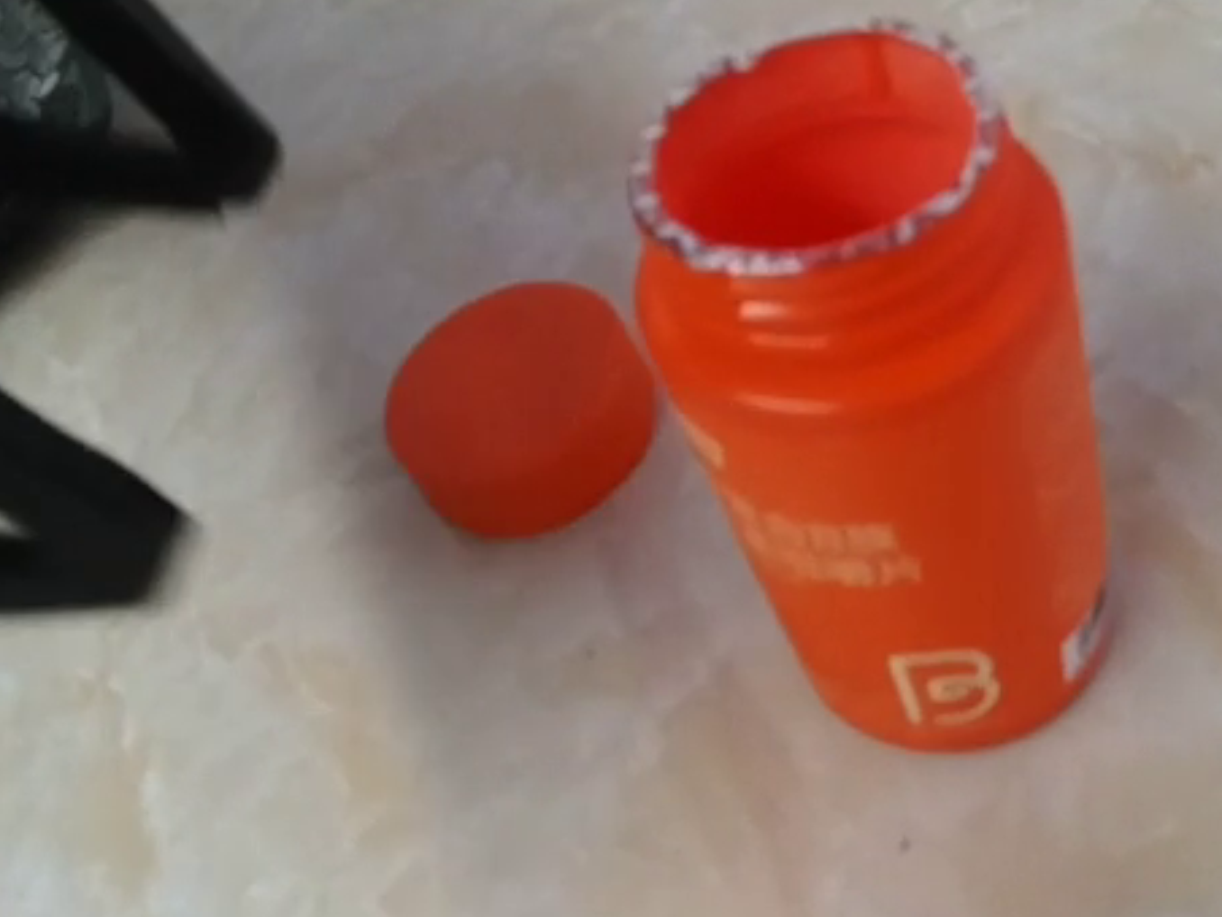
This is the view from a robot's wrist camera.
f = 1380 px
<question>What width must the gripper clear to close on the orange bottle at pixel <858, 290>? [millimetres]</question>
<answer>Best guess: 48 millimetres.</answer>
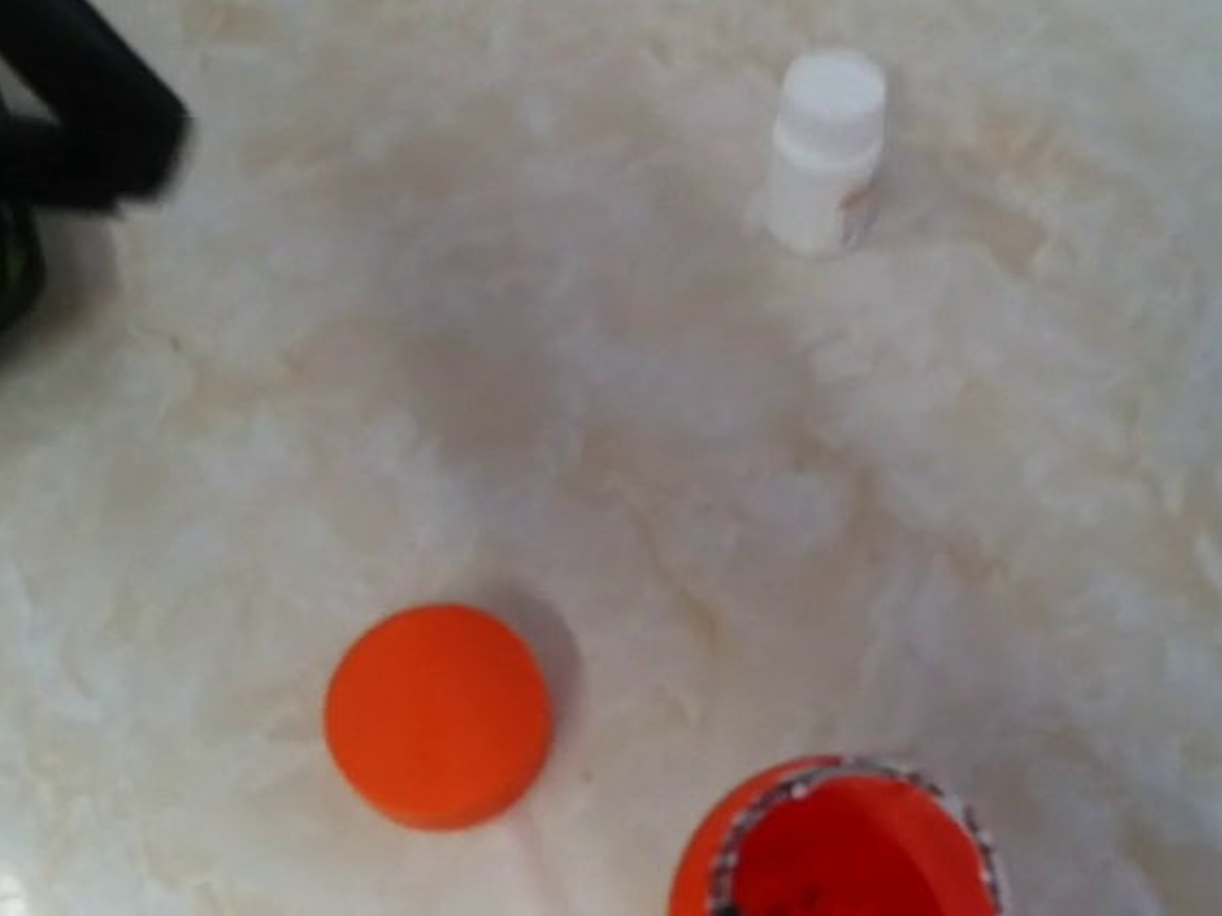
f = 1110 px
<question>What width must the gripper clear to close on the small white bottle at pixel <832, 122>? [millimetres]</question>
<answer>Best guess: 31 millimetres.</answer>
